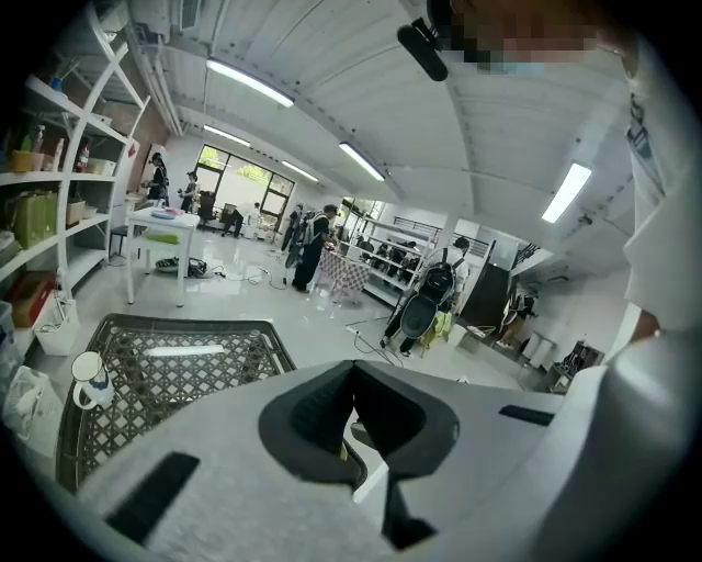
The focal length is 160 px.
[request] Order pixel (250, 272) and pixel (371, 335) by distance to the camera: which is closest?
[reply] pixel (371, 335)
[request] Order pixel (477, 146) and pixel (451, 333) by distance to the camera: which is closest?
[reply] pixel (477, 146)
[request] farther from camera: pixel (434, 360) or pixel (303, 295)?
[reply] pixel (303, 295)
[request] Let me know the depth of pixel (218, 266). Use metres.
[reply] 2.31
[request] How far apart, point to point, are pixel (250, 272) and pixel (477, 146), in metres?
[reply] 3.92
